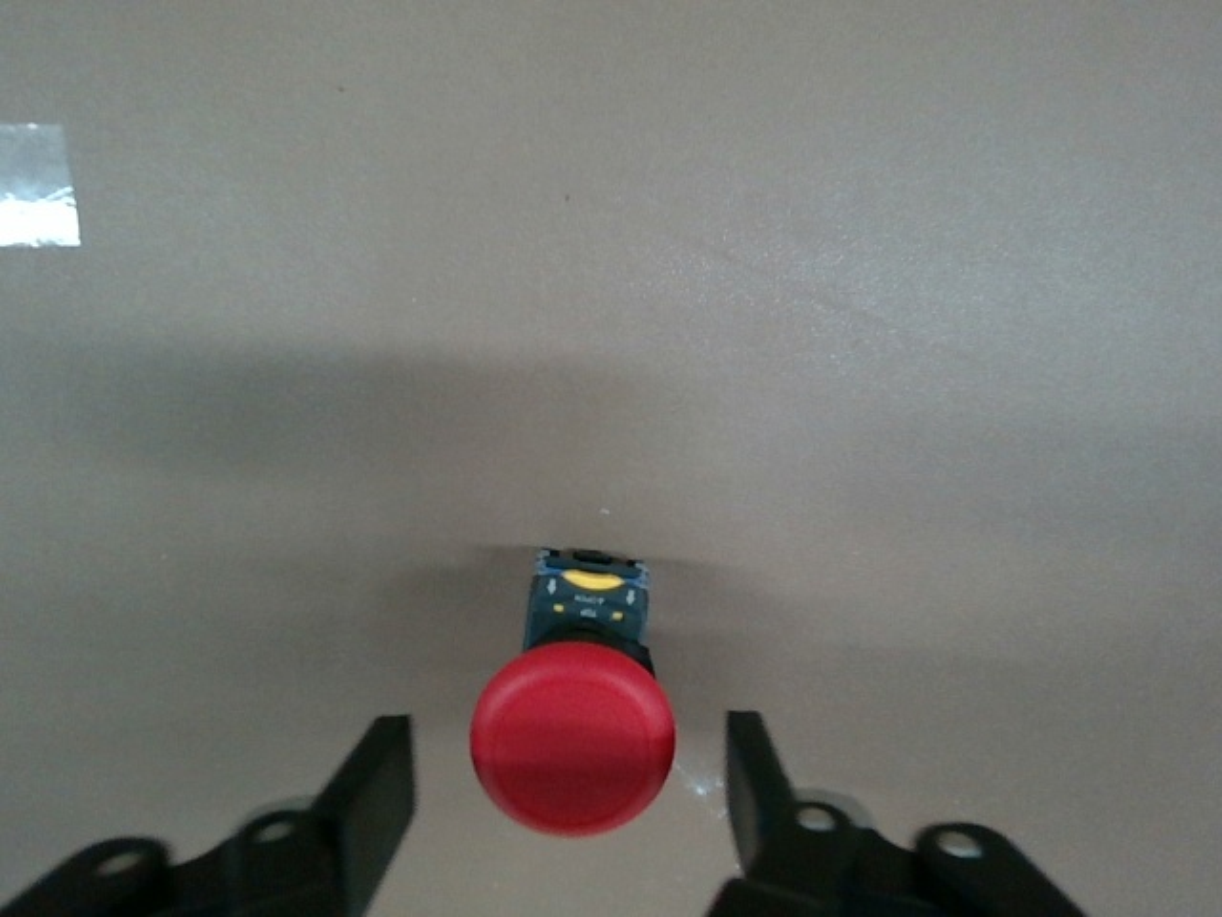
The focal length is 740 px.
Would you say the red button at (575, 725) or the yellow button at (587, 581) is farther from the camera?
the yellow button
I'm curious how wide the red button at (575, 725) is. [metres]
0.037m
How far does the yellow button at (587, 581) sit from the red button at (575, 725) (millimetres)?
43mm
